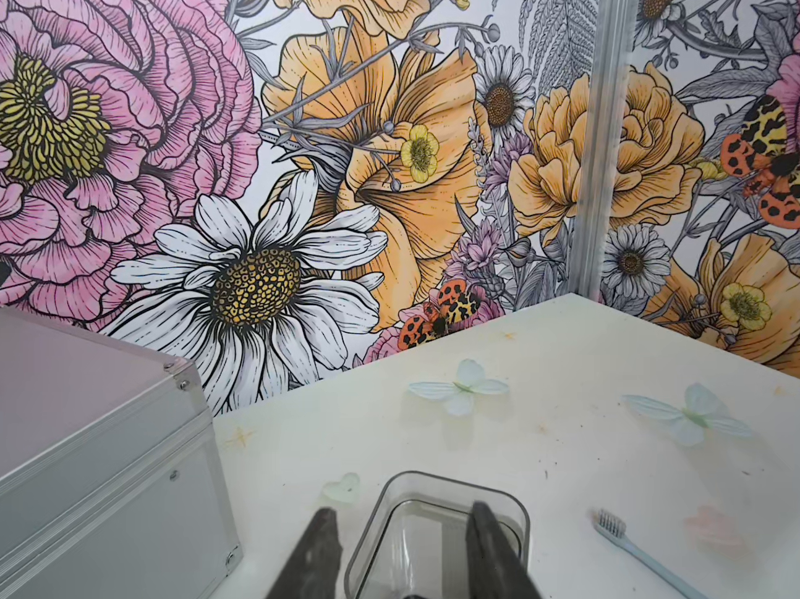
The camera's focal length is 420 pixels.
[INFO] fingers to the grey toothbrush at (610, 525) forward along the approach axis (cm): 14.8
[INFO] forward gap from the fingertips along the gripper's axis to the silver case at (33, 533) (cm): 6.0
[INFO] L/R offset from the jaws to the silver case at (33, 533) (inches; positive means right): -6.6
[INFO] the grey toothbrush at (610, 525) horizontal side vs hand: right
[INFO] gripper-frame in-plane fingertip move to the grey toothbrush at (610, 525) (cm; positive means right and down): [15.7, 20.4]
